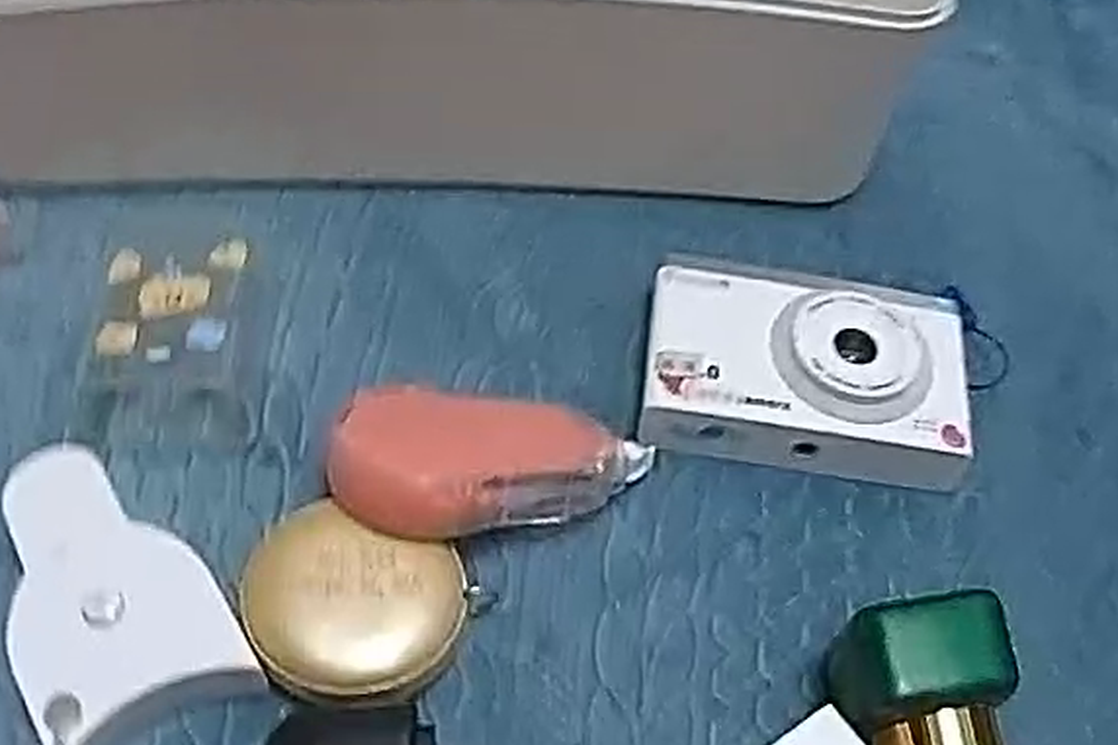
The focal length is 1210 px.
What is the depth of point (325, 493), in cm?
30.9
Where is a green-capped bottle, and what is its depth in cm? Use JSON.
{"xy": [923, 689], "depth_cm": 25.1}
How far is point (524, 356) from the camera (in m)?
0.333
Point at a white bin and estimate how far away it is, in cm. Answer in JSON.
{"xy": [417, 110], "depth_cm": 33.2}
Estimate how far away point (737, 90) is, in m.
0.321
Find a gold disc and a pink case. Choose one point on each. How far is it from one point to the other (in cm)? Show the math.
Gold disc: at (350, 622), depth ~ 27.4 cm
Pink case: at (466, 460), depth ~ 28.6 cm
Gap in the image plane ~ 4.6 cm
Depth gap = 28.6 - 27.4 = 1.2 cm
Total distance = sqrt(gap in the image plane**2 + depth gap**2) = sqrt(4.6**2 + 1.2**2) = 4.8 cm
